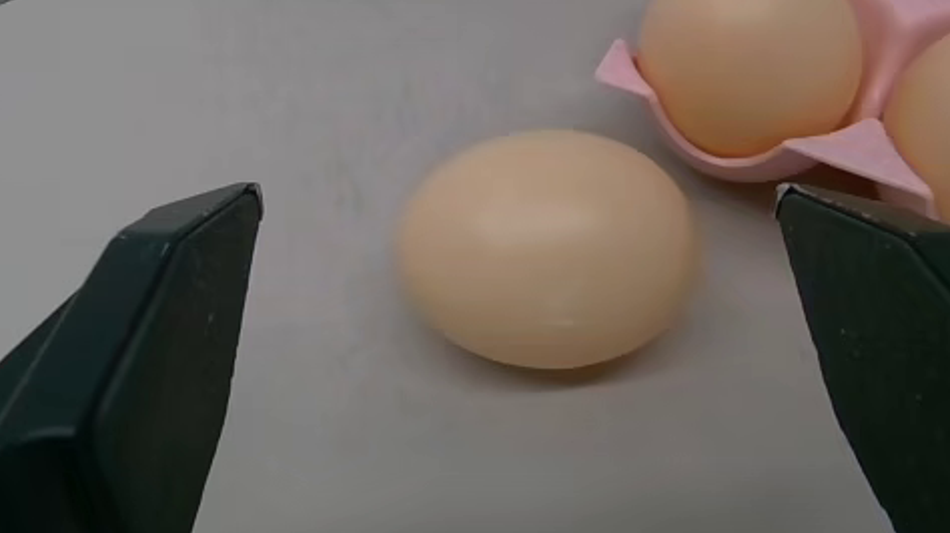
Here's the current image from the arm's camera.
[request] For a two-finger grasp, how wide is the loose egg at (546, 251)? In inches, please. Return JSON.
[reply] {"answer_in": 1.8}
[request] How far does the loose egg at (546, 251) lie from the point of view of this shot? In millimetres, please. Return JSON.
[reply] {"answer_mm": 113}
